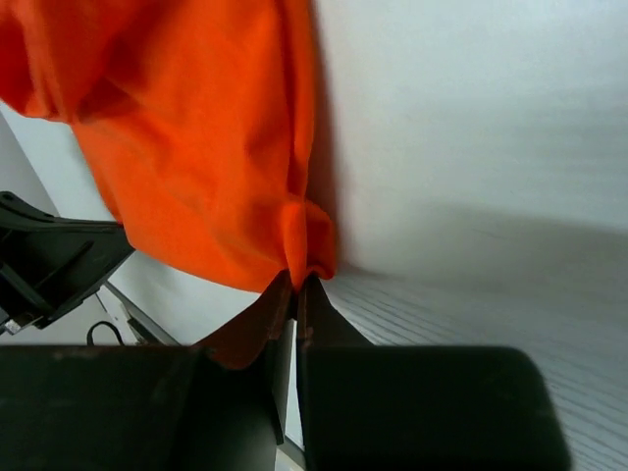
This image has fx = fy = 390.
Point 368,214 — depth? Depth: 0.122m.
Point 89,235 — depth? Depth: 0.290m.
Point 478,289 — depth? Depth: 0.105m.
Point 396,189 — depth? Depth: 0.109m.
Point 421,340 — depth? Depth: 0.132m.
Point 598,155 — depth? Depth: 0.071m.
